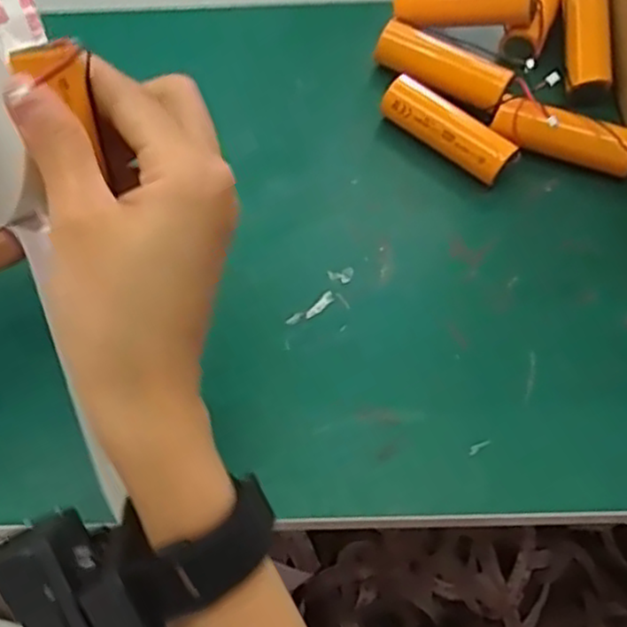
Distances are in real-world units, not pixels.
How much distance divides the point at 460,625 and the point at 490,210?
1.960ft

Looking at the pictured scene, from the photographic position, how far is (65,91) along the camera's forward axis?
0.747ft

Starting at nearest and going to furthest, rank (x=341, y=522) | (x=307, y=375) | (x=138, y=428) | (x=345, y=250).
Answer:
(x=138, y=428) → (x=341, y=522) → (x=307, y=375) → (x=345, y=250)

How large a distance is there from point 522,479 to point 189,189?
19.4 cm

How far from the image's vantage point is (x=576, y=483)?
310mm

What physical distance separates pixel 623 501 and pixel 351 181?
7.94 inches

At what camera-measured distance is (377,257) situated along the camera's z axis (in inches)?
14.20

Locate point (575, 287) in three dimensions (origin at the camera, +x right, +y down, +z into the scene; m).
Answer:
(0.126, -0.011, 0.359)

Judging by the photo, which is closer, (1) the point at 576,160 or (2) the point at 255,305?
(2) the point at 255,305

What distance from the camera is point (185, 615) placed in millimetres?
221

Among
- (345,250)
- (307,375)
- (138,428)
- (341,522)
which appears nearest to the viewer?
(138,428)

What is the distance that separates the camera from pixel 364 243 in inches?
14.30

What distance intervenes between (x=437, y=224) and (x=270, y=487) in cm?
16.0

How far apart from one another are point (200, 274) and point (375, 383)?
0.137 metres

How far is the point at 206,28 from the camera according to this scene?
1.381 feet

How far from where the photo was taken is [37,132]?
22.0cm

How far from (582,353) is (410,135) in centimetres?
14.3

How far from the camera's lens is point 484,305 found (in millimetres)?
351

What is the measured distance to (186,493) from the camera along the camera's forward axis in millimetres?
217

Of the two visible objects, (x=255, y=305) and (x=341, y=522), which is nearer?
(x=341, y=522)

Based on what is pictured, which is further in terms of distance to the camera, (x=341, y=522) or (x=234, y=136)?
(x=234, y=136)

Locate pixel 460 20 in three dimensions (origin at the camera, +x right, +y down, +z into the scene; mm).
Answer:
(77, -153, 409)

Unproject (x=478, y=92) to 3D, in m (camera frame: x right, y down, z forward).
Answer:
(0.084, -0.111, 0.391)
